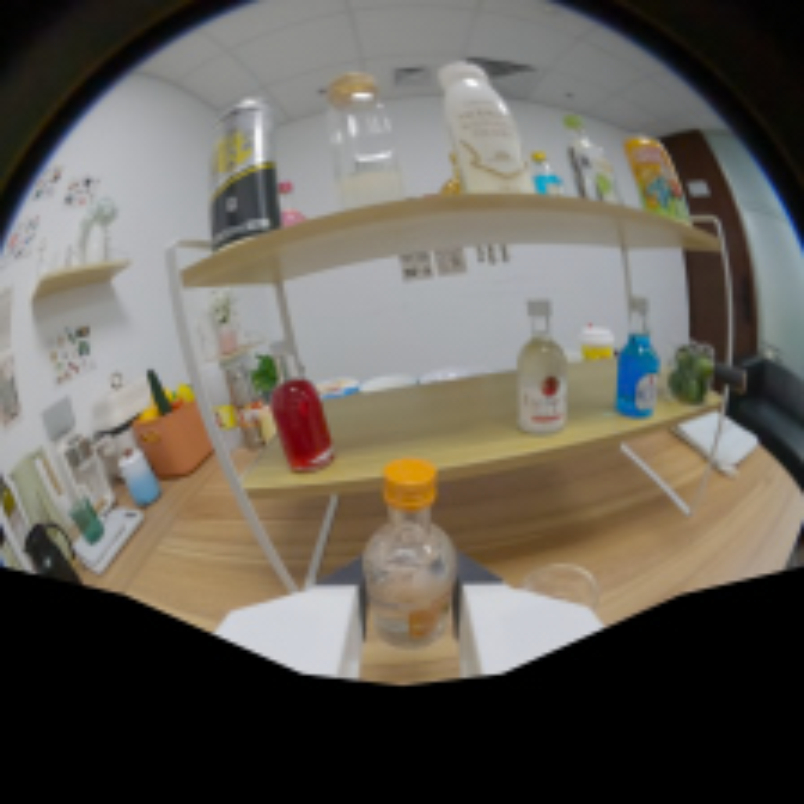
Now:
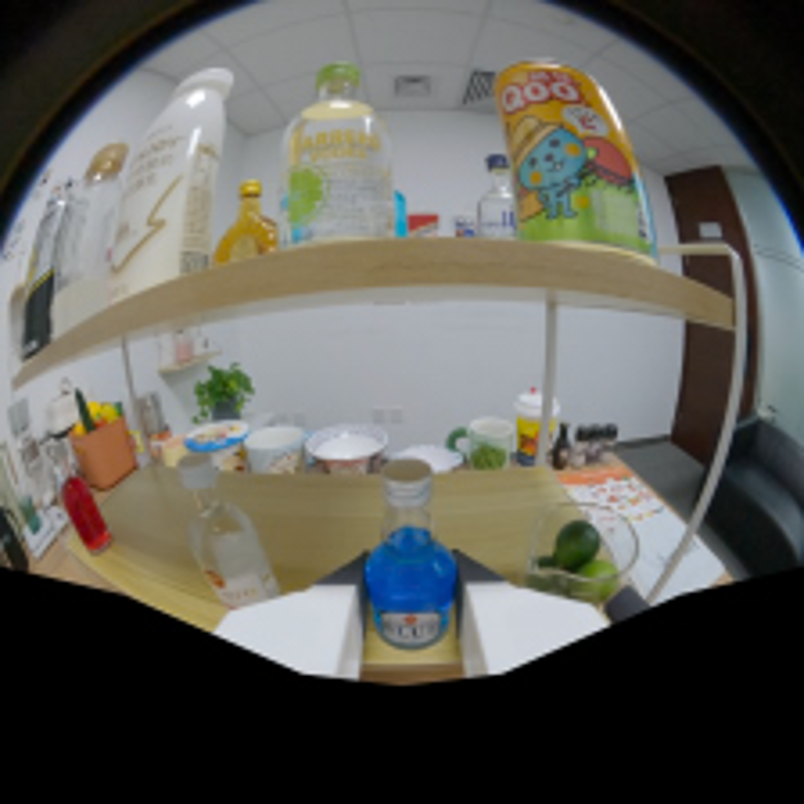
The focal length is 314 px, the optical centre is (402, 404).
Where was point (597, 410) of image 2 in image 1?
hidden
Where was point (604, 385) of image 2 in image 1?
[622, 339]
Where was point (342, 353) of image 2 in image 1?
[378, 331]
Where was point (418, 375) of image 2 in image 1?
[452, 343]
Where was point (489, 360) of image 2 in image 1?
[517, 323]
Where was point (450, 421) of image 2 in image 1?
hidden
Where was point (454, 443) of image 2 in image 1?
hidden
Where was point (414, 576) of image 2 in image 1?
moved
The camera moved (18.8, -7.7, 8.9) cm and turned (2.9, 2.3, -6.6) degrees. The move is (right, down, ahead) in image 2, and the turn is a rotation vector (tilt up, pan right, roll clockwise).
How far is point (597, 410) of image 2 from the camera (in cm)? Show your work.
Same point in image 1: hidden, so can't triangulate
Estimated depth ≈ 203.6 cm
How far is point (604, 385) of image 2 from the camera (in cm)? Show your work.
Same point in image 1: (622, 339)
Lens distortion: too large to triangulate
Estimated depth ≈ 197.8 cm
